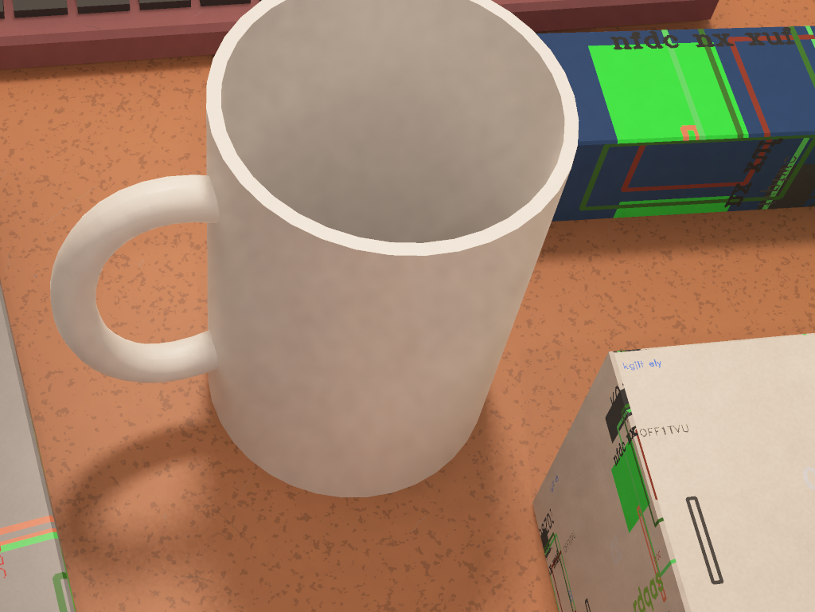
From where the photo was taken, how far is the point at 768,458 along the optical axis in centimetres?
26.8

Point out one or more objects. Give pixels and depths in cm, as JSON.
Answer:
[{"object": "mug", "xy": [360, 157], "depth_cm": 33.8}]

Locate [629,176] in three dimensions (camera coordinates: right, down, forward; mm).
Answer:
(66, -39, 383)

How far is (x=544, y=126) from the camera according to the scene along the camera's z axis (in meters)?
0.285

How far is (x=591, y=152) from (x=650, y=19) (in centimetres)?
9.9

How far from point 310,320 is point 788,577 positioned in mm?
109

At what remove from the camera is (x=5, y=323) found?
0.312 metres

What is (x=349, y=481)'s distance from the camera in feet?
1.085

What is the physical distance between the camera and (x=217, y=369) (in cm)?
32.7

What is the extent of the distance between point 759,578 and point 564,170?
9.0 cm

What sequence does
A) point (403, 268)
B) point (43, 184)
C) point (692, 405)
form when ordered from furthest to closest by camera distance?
1. point (43, 184)
2. point (692, 405)
3. point (403, 268)

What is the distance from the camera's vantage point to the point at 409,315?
265 mm

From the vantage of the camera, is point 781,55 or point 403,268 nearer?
point 403,268

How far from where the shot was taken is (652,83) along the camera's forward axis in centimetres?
38.2

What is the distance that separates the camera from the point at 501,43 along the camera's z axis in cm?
28.9

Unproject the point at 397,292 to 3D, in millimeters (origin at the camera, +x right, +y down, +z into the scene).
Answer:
(-2, -3, 257)

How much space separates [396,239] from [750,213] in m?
0.121

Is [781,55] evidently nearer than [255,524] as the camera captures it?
No
